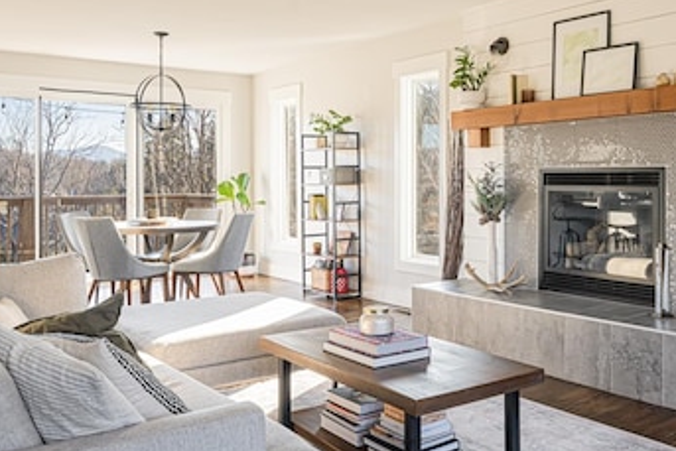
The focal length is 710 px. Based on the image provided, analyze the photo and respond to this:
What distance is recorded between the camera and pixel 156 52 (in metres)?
7.31

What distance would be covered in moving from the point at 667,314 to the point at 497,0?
2542 mm

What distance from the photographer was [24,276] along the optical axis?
376cm

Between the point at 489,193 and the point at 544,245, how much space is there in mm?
539

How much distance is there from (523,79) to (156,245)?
476 centimetres

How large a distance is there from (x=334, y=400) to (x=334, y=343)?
0.25 meters

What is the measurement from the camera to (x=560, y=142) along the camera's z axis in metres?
4.54

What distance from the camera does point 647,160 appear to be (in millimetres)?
3995

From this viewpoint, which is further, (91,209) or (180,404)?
(91,209)

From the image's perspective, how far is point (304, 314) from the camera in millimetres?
3995

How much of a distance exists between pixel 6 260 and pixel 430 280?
433cm

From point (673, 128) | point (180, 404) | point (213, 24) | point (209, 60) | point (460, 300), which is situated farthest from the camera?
point (209, 60)

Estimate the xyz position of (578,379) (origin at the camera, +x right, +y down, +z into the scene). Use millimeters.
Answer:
(1342, 858, 3862)

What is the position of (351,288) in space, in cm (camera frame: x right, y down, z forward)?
(15, 60, 690)

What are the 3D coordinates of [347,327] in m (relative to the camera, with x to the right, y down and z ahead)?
(0.05, 0.42, 2.97)

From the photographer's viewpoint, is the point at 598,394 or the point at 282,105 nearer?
the point at 598,394

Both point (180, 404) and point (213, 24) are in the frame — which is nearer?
point (180, 404)

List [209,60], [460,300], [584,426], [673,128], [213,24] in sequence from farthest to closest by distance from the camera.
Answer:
[209,60]
[213,24]
[460,300]
[673,128]
[584,426]

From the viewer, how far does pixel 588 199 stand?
445 cm

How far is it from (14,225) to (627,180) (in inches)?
242

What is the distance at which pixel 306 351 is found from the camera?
281cm

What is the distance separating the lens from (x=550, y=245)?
4700mm

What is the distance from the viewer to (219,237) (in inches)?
250
